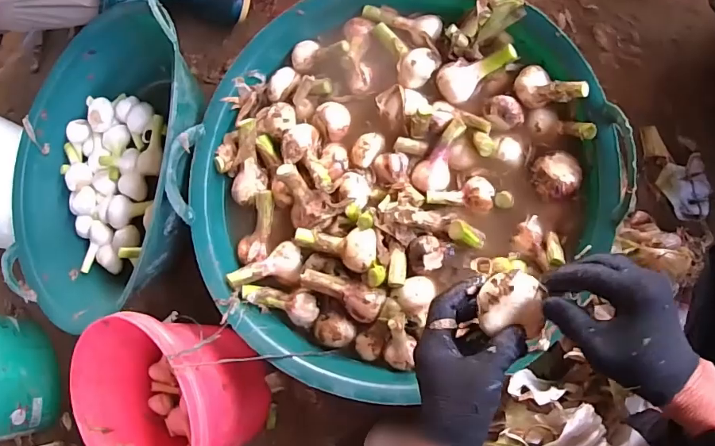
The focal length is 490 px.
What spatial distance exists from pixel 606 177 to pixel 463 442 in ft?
1.103

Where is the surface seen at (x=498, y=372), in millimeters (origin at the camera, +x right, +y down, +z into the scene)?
(96, 107, 326)

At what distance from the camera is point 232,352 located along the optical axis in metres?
0.649

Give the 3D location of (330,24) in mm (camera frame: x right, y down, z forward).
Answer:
(-50, -280, 662)

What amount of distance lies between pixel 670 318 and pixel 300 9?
603mm

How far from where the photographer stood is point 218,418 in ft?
1.945

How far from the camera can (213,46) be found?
902mm

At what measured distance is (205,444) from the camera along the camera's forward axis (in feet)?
1.805

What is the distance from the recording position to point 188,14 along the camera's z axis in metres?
0.874

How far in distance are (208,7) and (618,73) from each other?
28.83 inches

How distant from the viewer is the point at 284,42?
670 millimetres

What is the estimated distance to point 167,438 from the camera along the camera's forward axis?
72.3cm

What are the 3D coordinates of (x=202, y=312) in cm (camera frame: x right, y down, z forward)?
(-30.4, 16.8, 89.9)

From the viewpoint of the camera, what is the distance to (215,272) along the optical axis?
24.81 inches

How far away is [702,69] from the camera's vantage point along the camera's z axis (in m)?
0.609

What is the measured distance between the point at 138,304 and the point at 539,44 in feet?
2.800

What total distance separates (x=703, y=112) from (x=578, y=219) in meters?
0.335
